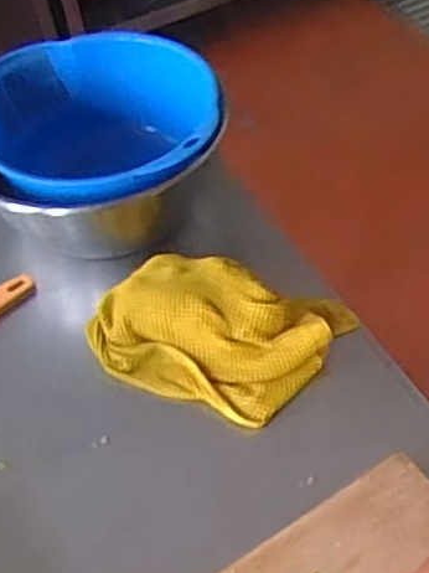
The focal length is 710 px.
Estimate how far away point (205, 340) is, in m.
0.616
